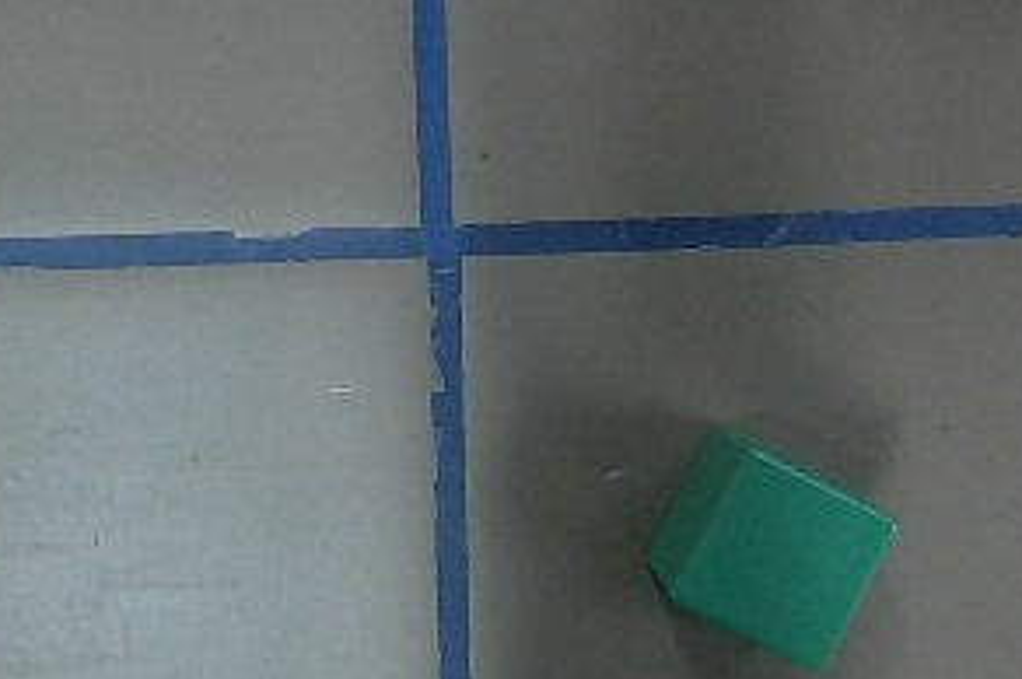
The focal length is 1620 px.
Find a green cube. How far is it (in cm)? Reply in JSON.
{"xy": [768, 551], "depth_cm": 45.3}
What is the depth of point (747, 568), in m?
0.45
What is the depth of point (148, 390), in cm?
49.8
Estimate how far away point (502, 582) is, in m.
0.51
